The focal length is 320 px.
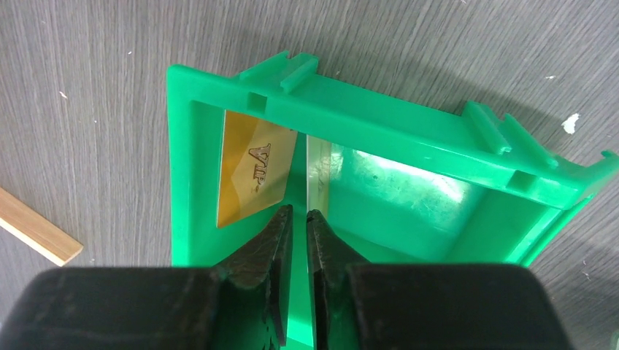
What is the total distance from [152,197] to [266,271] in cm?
22.0

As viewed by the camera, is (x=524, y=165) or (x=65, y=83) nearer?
(x=524, y=165)

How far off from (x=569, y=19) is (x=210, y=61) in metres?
0.181

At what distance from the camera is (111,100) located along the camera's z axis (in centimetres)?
22.2

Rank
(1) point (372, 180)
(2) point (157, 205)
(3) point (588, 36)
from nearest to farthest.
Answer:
(3) point (588, 36), (1) point (372, 180), (2) point (157, 205)

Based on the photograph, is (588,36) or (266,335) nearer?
(266,335)

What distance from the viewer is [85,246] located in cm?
32.3

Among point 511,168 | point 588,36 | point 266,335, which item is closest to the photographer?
point 266,335

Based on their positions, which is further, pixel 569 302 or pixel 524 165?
pixel 569 302

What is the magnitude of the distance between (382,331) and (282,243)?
73 millimetres

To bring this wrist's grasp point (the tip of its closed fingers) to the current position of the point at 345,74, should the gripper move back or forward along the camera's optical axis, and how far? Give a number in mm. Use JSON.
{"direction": "forward", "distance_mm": 24}

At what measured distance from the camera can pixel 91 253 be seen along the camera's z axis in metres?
0.326

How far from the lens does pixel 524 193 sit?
99 millimetres

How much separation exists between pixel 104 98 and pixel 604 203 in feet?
1.049

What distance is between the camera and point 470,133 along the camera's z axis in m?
0.133

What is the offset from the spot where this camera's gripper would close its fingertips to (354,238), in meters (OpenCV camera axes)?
(0.037, 0.024, 0.073)

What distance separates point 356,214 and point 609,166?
0.128 metres

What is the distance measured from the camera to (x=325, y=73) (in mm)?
176

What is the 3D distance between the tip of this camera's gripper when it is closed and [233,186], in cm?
4.7

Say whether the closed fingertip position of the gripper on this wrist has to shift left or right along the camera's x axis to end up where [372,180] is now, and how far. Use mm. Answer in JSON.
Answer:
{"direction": "right", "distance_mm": 45}

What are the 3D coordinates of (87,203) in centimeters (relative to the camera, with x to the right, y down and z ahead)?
(-20.1, 2.3, 28.8)

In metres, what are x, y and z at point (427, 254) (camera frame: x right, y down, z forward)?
(0.083, 0.051, 0.214)

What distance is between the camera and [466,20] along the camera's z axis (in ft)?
0.482

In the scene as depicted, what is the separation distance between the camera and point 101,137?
24.2 centimetres

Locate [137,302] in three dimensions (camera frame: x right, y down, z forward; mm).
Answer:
(-17, 13, 32)

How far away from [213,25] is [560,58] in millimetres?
177

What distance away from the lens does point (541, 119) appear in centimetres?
15.9
